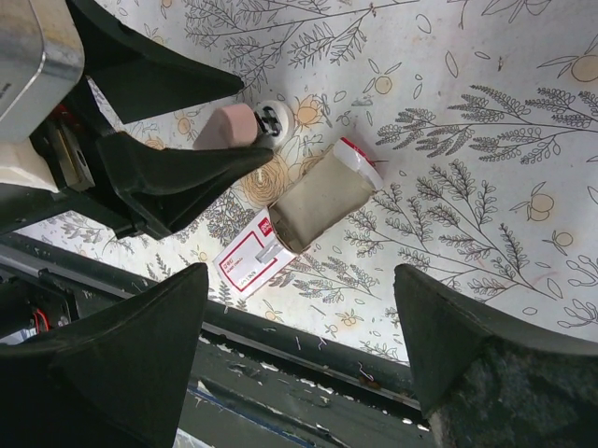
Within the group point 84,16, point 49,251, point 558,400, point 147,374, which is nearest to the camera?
point 558,400

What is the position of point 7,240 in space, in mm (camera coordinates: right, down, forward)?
(-384, 16, 472)

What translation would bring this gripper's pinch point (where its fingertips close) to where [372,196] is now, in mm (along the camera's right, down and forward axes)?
(39, -36, 53)

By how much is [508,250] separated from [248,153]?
0.487ft

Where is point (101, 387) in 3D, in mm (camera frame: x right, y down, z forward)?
(-40, 32, 71)

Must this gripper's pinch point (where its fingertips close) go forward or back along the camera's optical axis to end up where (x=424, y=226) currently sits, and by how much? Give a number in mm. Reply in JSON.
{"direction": "forward", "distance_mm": 55}

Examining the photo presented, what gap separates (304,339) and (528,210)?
0.18 m

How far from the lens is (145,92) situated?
0.20m

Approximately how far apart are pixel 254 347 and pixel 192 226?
112 millimetres

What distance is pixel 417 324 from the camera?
4.71 inches

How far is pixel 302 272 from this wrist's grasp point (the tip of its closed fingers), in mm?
105

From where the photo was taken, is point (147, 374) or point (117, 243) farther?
point (117, 243)

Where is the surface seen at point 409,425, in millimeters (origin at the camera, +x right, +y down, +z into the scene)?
(71, 131, 240)

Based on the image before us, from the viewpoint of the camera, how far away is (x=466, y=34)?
17.2 cm

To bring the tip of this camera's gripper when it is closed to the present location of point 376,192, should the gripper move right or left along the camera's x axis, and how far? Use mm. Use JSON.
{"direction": "right", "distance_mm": 41}

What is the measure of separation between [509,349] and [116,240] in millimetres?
356

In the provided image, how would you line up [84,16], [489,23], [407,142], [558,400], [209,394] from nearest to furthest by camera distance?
[558,400] → [84,16] → [489,23] → [407,142] → [209,394]

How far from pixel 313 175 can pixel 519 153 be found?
4.24 inches

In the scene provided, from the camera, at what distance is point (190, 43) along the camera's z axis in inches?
9.81

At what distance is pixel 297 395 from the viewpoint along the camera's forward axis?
0.28 metres

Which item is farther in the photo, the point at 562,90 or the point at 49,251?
the point at 49,251

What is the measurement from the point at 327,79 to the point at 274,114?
0.04 metres

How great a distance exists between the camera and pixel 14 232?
0.45 metres

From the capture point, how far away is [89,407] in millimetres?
68

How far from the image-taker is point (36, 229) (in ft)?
1.37

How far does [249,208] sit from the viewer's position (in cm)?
26.1

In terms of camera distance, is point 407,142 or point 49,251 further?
point 49,251
